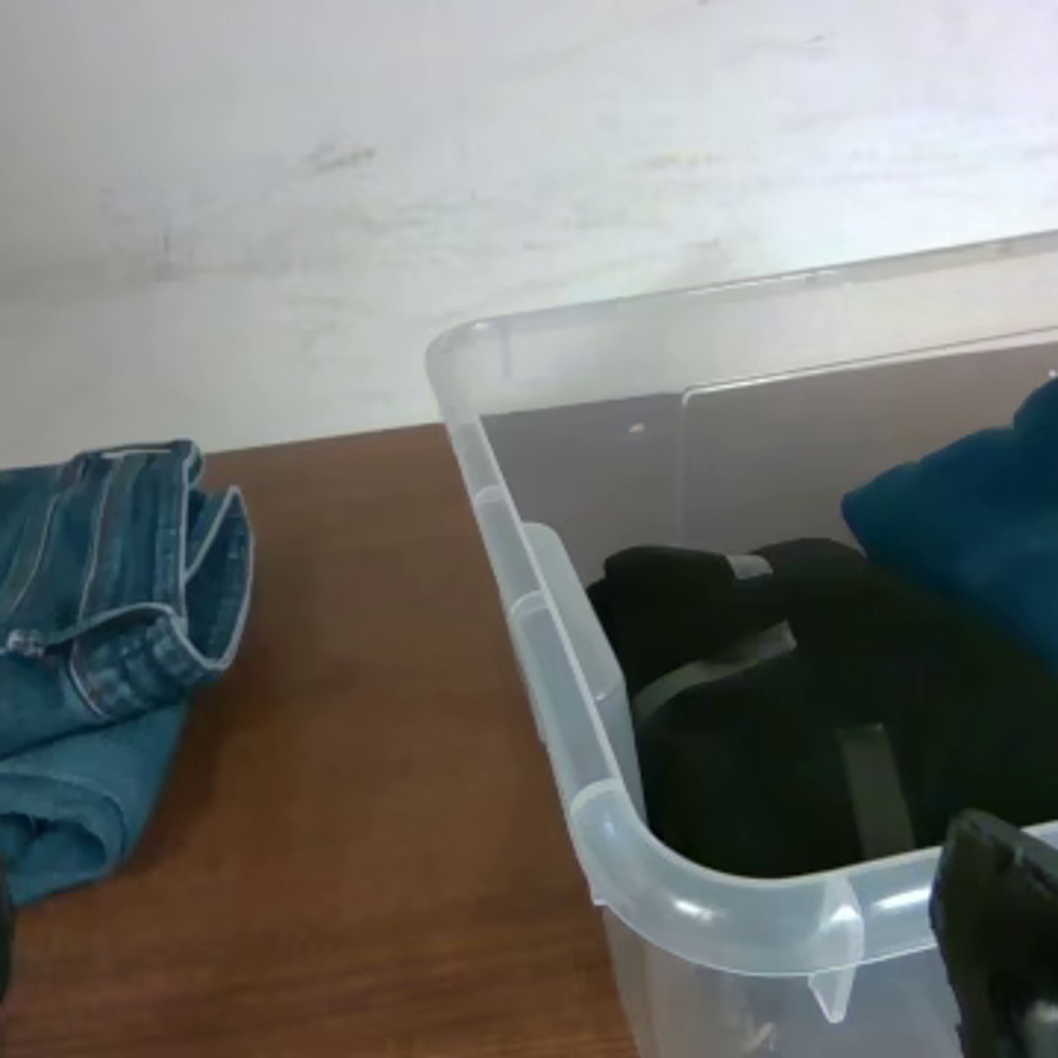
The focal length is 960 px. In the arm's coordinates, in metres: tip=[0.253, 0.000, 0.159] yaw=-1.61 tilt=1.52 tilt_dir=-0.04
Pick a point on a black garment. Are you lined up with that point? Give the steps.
Black garment: at (903, 686)
Where the gripper would land if it went straight down: below the picture
Error right in the picture ≈ 0.109 m
Error up in the picture ≈ 0.146 m
Picture right, in the arm's axes = (cos(yaw), sin(yaw)) = (cos(-1.61), sin(-1.61)) = (-0.039, -0.999)
Picture up, in the arm's axes = (-sin(yaw), cos(yaw)) = (0.999, -0.039)
Move = error right × picture right + error up × picture up = 0.109 × (-0.039, -0.999) + 0.146 × (0.999, -0.039) = (0.142, -0.115) m
New position = tip + move = (0.253, 0.000) + (0.142, -0.115) = (0.395, -0.115) m
Distance to move = √(0.142² + (-0.115)²) = 0.183 m
Lined up (within 0.02 m)? 0.183 ≥ 0.02, so no
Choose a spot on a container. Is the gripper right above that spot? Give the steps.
Container: at (683, 415)
Where the gripper would land if it went straight down: below the picture
Error right in the picture ≈ 0.075 m
Error up in the picture ≈ 0.292 m
Picture right, in the arm's axes = (cos(yaw), sin(yaw)) = (cos(-1.61), sin(-1.61)) = (-0.039, -0.999)
Picture up, in the arm's axes = (-sin(yaw), cos(yaw)) = (0.999, -0.039)
Move = error right × picture right + error up × picture up = 0.075 × (-0.039, -0.999) + 0.292 × (0.999, -0.039) = (0.289, -0.086) m
New position = tip + move = (0.253, 0.000) + (0.289, -0.086) = (0.542, -0.086) m
Distance to move = √(0.289² + (-0.086)²) = 0.302 m
Lined up (within 0.02 m)? 0.302 ≥ 0.02, so no
